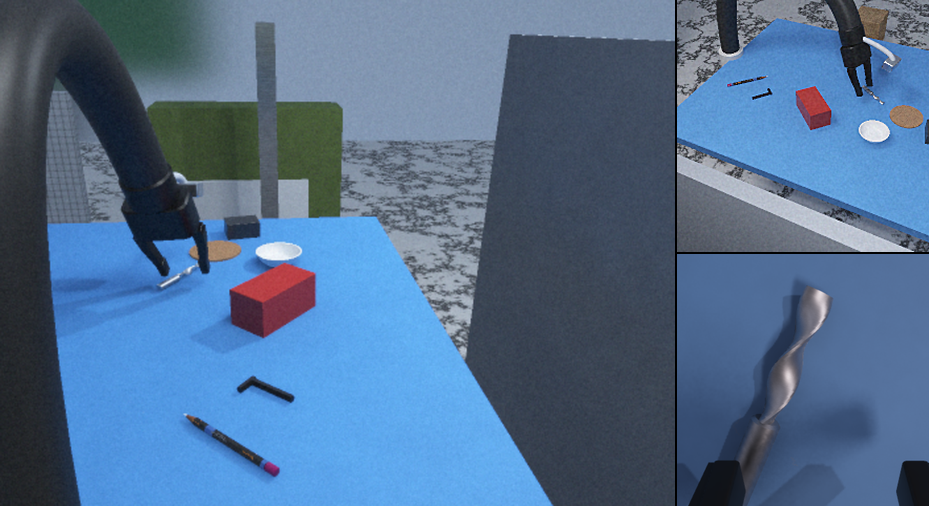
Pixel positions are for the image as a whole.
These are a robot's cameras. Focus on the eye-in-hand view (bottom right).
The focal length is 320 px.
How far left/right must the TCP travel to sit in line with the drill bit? 1.6 centimeters to the left.
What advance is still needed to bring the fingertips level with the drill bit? Around 2.5 centimeters.
